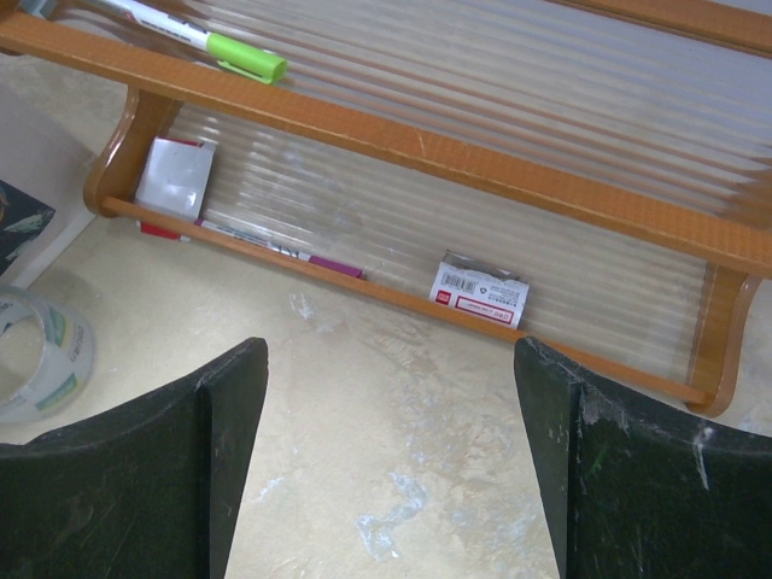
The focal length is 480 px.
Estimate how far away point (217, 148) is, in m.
0.41
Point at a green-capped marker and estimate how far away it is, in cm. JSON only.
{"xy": [229, 50], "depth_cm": 24.0}
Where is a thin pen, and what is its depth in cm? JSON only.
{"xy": [333, 265], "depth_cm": 37.2}
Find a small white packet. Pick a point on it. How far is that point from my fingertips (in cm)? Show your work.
Where the fingertips would meet: pixel (390, 346), depth ≈ 15.0 cm
Small white packet: pixel (175, 181), depth ≈ 38.6 cm
Ahead = object depth − fingertip depth = 38.6 − 15.0 = 23.6 cm
Right of the fingertips ≈ -17.8 cm
Down from the fingertips ≈ -10.9 cm
Straight-line distance = √(ahead² + right² + down²) = √(23.6² + (-17.8)² + (-10.9)²) = 31.5 cm
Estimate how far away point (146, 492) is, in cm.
7.7
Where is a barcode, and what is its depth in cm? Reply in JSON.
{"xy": [454, 282], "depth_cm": 35.6}
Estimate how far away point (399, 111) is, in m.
0.42
